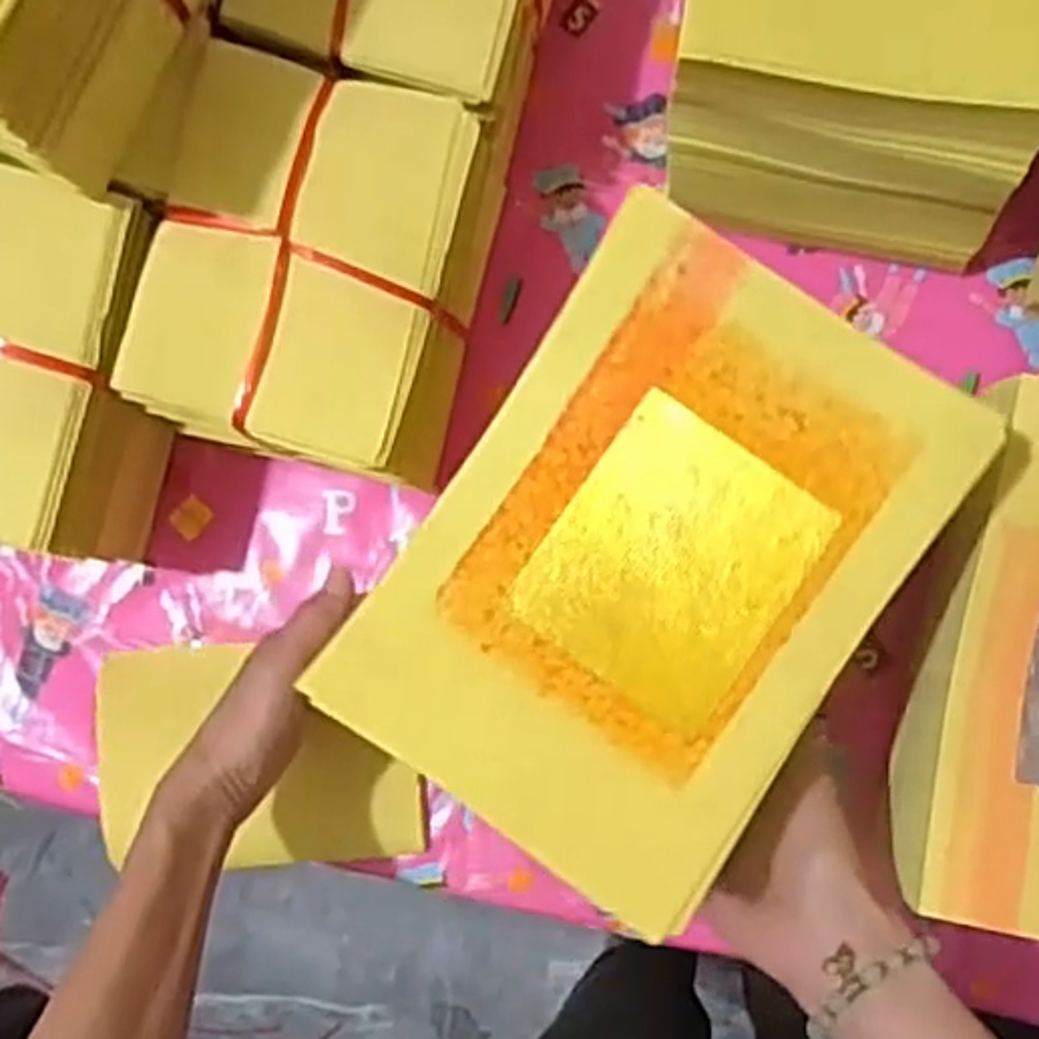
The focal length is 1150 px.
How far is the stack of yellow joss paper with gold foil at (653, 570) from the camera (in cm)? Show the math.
Edges: (830, 311), (485, 824)
Physical span ≈ 23.1 cm
Span in pixels = √((830 − 485)² + (824 − 311)²) = 618 px
Depth = focal length × physical span / span in pixels = 1150 × 23.1 / 618 = 43.0 cm
